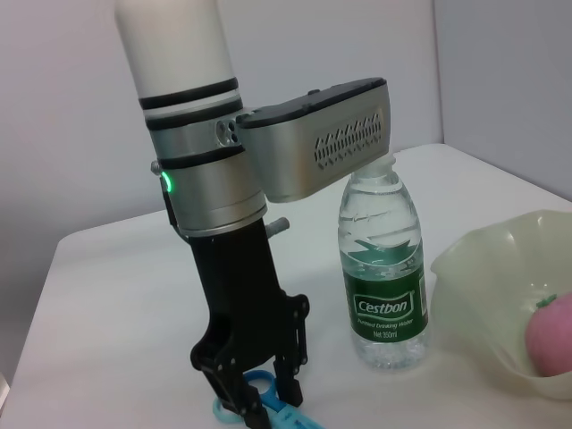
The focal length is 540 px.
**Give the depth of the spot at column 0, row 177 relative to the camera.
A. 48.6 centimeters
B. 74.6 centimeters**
B.

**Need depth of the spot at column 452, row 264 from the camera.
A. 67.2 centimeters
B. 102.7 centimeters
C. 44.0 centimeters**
C.

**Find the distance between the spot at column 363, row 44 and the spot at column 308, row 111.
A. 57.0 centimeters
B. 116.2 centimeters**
A.

